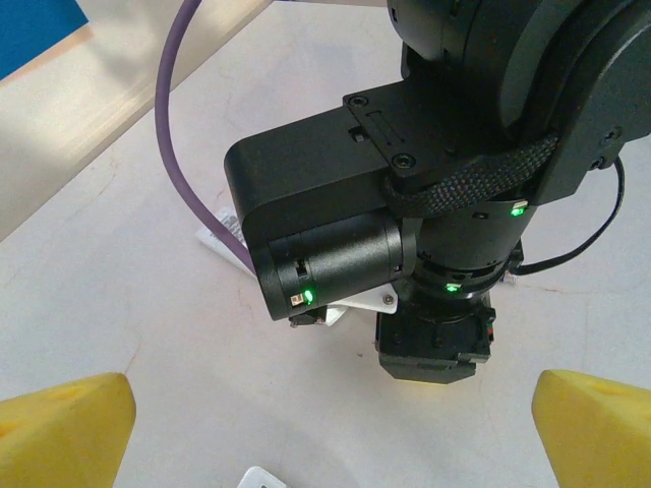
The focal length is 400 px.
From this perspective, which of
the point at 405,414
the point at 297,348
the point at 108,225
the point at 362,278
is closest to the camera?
the point at 362,278

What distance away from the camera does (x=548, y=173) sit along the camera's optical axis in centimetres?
11.9

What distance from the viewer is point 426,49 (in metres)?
0.13

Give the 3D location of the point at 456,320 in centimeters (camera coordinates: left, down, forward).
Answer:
(-7.2, 4.3, 22.2)

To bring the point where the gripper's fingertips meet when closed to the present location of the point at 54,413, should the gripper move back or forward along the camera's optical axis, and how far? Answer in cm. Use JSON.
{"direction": "back", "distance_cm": 2.2}

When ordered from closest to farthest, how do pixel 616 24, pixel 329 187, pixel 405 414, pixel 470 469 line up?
pixel 616 24 < pixel 329 187 < pixel 470 469 < pixel 405 414

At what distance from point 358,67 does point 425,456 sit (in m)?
0.49

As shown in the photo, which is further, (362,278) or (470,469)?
(470,469)

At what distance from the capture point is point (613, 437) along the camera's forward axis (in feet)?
0.23

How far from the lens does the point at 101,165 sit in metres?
0.54

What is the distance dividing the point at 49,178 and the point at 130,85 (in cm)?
18.0

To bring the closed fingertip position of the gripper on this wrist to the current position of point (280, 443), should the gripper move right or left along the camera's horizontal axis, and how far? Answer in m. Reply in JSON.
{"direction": "left", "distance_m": 0.035}

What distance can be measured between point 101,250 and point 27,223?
13.9cm

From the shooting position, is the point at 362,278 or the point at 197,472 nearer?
the point at 362,278

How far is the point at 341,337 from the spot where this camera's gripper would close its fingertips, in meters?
0.24

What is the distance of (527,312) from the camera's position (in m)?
0.32

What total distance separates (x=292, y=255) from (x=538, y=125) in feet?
0.27

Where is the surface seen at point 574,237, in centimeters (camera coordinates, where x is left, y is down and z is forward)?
(-21.7, -0.5, 34.7)

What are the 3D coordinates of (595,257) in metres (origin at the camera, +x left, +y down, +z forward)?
(-0.225, 0.012, 0.331)

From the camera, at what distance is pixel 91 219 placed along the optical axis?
48.1 centimetres

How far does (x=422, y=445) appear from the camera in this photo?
27.5 cm

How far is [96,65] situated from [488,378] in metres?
0.61

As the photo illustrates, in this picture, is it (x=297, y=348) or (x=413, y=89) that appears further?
(x=297, y=348)

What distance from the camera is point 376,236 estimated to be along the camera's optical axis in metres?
0.14

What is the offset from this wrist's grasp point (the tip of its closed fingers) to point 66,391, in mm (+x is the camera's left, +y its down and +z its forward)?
(55, -4, -12)

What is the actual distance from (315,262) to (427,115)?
2.53 inches

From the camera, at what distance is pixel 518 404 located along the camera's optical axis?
279 mm
